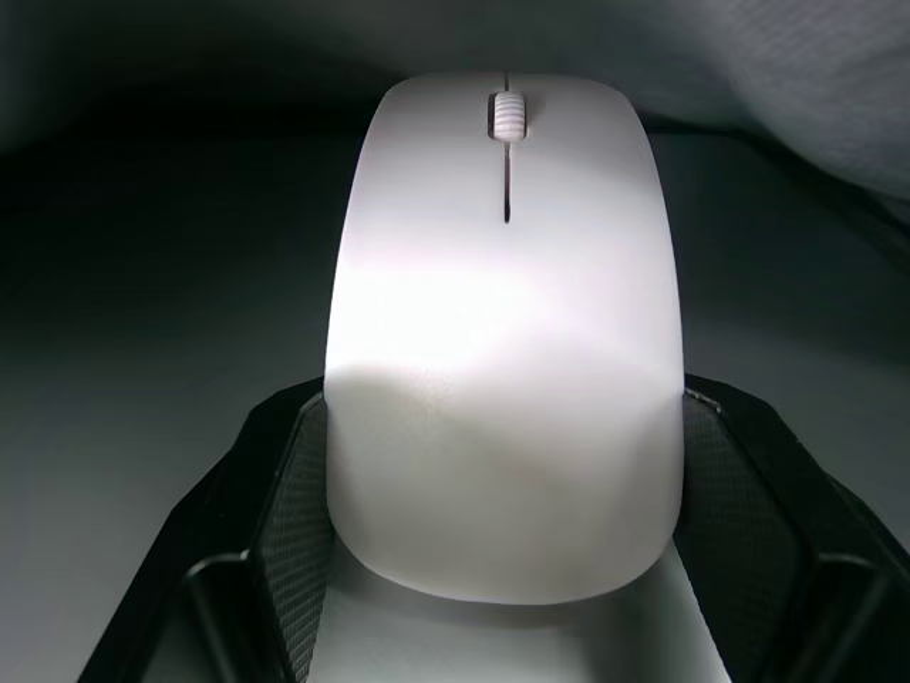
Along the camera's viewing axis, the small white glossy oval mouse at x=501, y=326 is eight centimetres out.
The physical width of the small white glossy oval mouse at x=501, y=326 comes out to five centimetres.
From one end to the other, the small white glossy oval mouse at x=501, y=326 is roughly nine centimetres.
